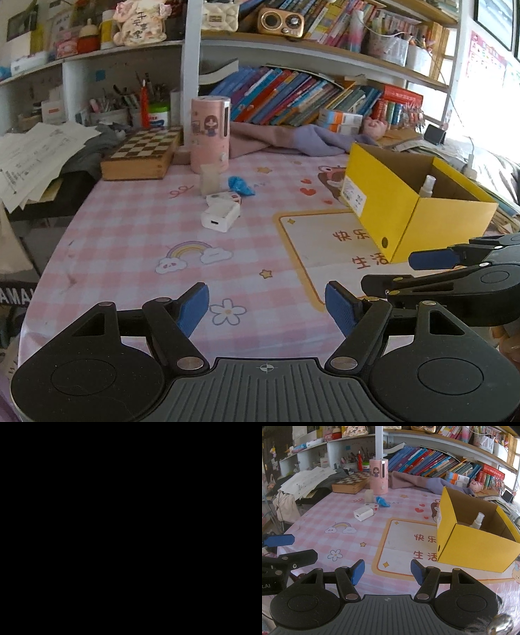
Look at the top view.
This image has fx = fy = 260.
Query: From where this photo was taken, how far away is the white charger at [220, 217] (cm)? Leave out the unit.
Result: 38.3
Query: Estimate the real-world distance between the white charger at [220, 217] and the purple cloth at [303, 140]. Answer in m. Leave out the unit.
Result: 0.420
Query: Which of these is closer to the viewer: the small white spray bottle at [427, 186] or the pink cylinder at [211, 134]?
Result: small white spray bottle
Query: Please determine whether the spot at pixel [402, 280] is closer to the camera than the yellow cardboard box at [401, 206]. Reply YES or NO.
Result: YES
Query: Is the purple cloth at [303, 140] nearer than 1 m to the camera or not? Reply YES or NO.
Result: YES
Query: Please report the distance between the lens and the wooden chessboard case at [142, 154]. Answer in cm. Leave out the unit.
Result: 52.1
